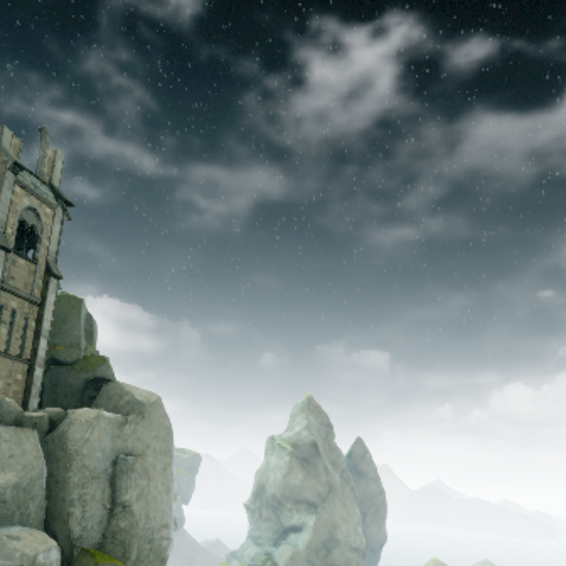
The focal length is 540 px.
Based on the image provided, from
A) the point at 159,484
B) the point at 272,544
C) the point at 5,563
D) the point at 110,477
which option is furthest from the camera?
the point at 272,544

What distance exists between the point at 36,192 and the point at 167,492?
18742 mm

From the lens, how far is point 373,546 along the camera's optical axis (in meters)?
76.3

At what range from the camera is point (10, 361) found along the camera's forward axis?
2748 cm

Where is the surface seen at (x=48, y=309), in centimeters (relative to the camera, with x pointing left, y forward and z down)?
(1361, 2993, 166)

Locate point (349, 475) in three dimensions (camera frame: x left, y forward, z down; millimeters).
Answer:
(-9200, 75112, 27864)

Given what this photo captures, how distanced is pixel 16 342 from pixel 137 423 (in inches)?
312

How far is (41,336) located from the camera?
95.8 ft

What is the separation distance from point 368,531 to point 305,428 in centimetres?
1782

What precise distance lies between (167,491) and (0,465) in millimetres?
10462

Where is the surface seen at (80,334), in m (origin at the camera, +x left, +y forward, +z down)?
(13.21, 33.60, 3.50)

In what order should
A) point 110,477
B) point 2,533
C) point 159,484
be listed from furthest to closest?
point 159,484 → point 110,477 → point 2,533

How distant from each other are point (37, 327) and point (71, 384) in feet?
14.2

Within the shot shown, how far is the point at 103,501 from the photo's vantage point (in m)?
25.2

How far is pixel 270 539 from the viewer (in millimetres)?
68316

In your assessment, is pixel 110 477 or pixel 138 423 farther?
pixel 138 423

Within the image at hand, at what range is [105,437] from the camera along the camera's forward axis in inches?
1034

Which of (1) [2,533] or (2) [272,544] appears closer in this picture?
(1) [2,533]

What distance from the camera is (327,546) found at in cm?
6458

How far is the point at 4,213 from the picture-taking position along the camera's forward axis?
92.1ft

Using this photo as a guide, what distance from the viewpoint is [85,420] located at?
25.6 meters

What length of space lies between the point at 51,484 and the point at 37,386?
6472 mm
